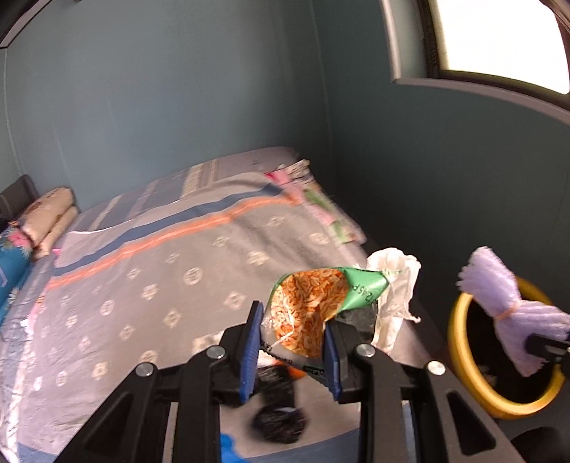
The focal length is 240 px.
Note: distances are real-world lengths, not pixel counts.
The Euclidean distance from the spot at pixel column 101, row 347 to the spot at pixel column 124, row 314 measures 10.9 centimetres.
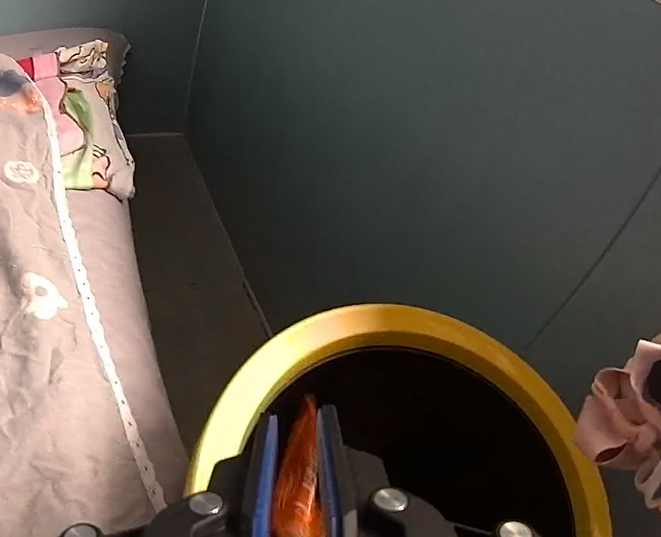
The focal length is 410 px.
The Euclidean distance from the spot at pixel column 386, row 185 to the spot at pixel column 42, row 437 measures 49.4 centimetres.
